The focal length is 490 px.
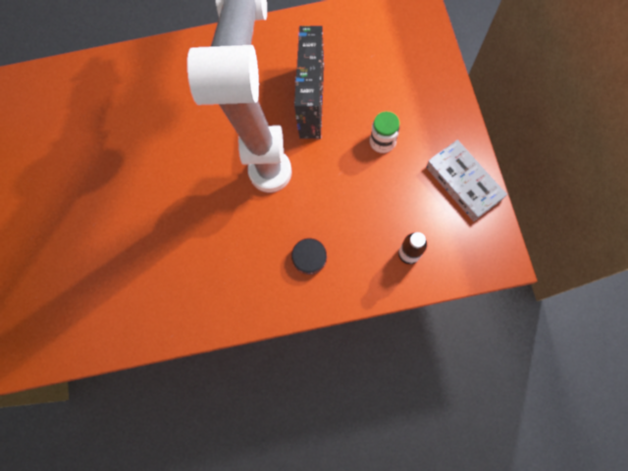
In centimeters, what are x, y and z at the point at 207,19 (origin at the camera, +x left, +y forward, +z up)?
(47.0, 215.5, 95.5)

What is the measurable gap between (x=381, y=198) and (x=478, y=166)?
0.248m

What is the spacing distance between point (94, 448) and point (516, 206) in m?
1.718

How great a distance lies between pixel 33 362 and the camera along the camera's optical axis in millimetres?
1155

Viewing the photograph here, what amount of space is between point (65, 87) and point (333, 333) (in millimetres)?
1152

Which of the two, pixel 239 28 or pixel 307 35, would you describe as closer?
pixel 239 28

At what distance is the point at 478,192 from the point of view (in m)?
1.178

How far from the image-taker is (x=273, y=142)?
1.062 m

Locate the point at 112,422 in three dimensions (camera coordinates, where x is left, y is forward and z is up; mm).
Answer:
(708, 1715, -657)

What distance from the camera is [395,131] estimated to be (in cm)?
116.8

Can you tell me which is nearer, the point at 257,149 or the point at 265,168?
the point at 257,149

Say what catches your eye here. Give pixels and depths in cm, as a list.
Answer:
- box (465, 180): 118.8 cm
- bottle (412, 248): 107.5 cm
- jar (385, 131): 116.2 cm

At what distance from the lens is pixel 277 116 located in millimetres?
1302

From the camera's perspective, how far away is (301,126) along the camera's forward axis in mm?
1213

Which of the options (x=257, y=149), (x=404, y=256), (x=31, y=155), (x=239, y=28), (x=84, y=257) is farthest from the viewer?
(x=31, y=155)

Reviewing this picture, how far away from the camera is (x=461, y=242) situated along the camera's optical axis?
1.187m

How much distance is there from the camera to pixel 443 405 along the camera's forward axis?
5.518 ft

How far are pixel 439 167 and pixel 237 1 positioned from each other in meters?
0.605
